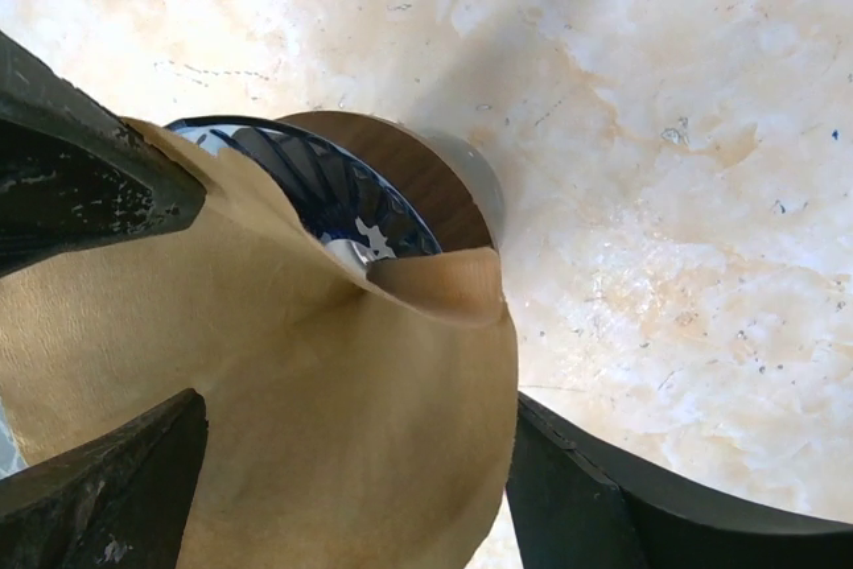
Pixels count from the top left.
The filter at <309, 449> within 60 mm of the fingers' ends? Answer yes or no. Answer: Yes
